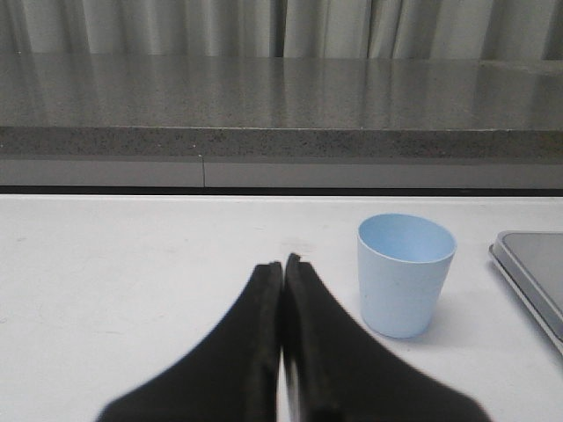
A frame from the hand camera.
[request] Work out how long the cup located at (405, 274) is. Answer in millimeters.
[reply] 102
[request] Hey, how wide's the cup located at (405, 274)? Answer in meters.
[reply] 0.067
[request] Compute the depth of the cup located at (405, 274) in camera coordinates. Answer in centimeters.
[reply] 31.7
